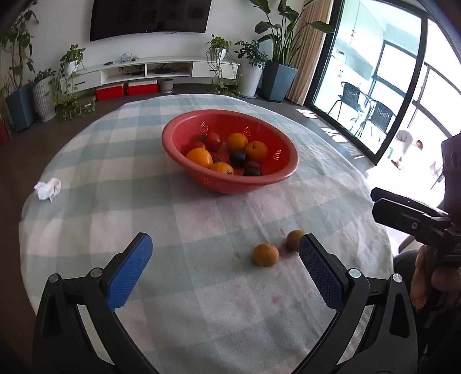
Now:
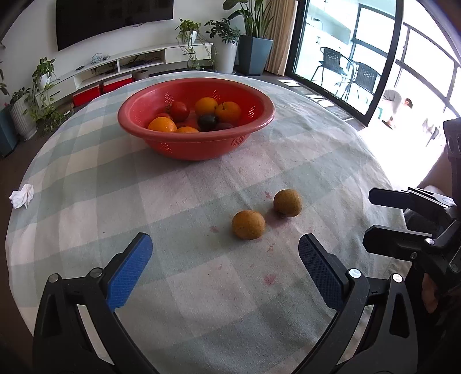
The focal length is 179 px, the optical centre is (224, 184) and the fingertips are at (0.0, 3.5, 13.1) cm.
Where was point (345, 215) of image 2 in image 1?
[341, 255]
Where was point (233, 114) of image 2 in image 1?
[261, 154]
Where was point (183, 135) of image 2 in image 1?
[222, 174]
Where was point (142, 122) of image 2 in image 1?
[179, 147]
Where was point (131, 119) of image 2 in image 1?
[175, 146]
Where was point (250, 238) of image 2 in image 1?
[265, 266]
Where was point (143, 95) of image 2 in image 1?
[182, 121]
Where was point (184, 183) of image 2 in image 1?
[215, 213]
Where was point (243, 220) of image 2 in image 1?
[263, 251]
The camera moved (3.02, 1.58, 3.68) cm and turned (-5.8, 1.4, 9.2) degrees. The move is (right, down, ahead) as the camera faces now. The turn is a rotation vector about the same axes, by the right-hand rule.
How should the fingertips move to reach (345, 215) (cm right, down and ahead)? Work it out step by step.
Same point in image 1: (341, 255)
Lens distortion: too large to triangulate
Depth by eye ≈ 17.5 cm
Right of the camera ≈ 14.4 cm
Down from the camera ≈ 3.7 cm
From the fingertips = (right, down, depth) - fingertips = (14.4, 3.7, 17.5) - (0.0, 3.5, 13.1) = (14.4, 0.2, 4.4) cm
Between the fingers? no
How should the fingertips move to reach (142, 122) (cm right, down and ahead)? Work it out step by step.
Same point in image 1: (179, 147)
Lens distortion: too large to triangulate
Depth by eye ≈ 22.3 cm
Right of the camera ≈ -11.7 cm
Down from the camera ≈ -8.7 cm
From the fingertips = (right, down, depth) - fingertips = (-11.7, -8.7, 22.3) - (0.0, 3.5, 13.1) = (-11.7, -12.2, 9.2) cm
Between the fingers? no
